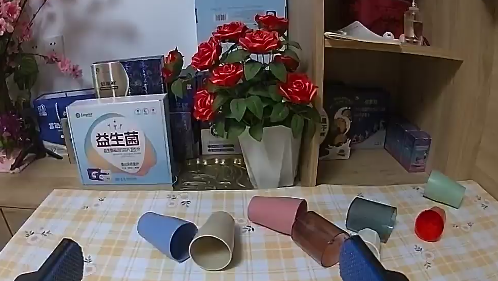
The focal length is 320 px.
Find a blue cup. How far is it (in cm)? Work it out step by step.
Position in the image: (169, 234)
Edges: (159, 250), (170, 216)
Span in pixels = sqrt((170 - 159)^2 + (250 - 216)^2) = 36 px
True span: about 6.3 cm
Depth = focal length * true span / span in pixels = 320 * 6.3 / 36 = 56.0 cm
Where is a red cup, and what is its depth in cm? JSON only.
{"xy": [431, 220], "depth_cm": 52.4}
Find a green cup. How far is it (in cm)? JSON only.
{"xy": [439, 188], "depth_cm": 61.7}
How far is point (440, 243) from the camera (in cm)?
49.7
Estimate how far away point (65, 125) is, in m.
1.018
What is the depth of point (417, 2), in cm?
76.0
